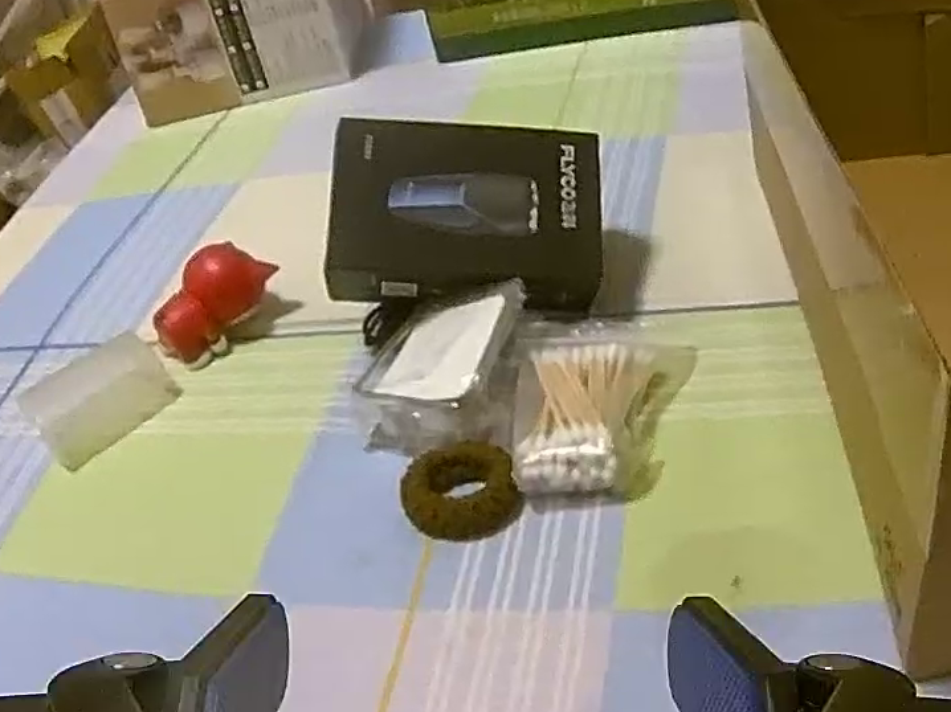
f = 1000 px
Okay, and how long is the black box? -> 12.4 centimeters
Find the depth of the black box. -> 44.4 centimeters
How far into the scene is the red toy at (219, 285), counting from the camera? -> 51.0 centimeters
